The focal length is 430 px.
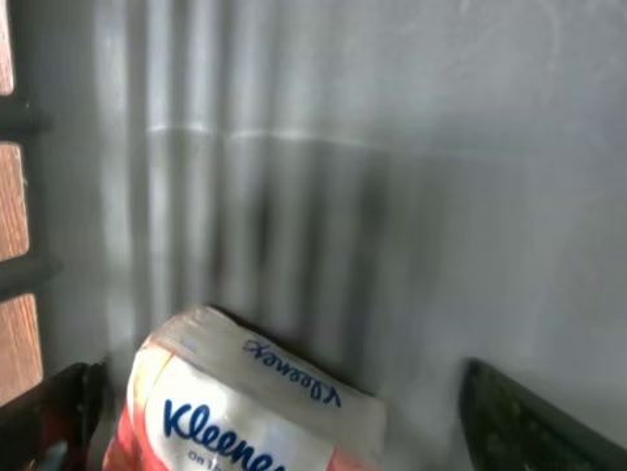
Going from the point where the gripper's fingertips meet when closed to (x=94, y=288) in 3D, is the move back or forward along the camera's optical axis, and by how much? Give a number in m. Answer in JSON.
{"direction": "forward", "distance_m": 0.019}

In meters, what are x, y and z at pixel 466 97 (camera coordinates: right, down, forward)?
(0.030, -0.028, 0.087)

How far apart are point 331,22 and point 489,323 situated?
0.073 metres

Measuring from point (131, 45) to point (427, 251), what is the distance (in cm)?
8.4

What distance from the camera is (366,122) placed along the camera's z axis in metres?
0.091

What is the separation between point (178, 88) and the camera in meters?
0.097

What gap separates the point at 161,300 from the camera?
110mm

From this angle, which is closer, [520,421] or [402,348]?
[520,421]

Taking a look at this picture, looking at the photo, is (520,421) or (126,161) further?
(126,161)

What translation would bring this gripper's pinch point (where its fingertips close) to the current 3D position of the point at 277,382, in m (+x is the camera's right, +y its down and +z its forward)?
(0.001, -0.003, -0.006)

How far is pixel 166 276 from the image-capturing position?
10.9 centimetres

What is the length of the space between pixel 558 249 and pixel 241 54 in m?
0.079

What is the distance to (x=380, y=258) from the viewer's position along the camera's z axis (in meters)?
0.097

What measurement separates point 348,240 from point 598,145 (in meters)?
0.051

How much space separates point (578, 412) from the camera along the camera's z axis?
0.096 m

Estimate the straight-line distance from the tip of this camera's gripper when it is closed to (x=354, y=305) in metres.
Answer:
0.026

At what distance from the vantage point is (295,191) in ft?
0.319

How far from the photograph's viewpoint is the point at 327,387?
3.77 inches

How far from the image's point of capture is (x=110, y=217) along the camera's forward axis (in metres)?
0.108

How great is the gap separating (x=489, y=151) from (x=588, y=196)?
21 millimetres

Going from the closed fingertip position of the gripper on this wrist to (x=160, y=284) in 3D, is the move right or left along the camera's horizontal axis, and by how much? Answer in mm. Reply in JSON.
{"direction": "left", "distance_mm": 32}

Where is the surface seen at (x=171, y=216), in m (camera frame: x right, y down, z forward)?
(-0.036, -0.005, 0.105)

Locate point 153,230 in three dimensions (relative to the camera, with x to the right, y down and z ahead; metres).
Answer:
(-0.041, -0.001, 0.107)

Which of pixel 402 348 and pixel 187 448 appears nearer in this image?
pixel 187 448

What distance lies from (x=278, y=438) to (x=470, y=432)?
1.70 inches
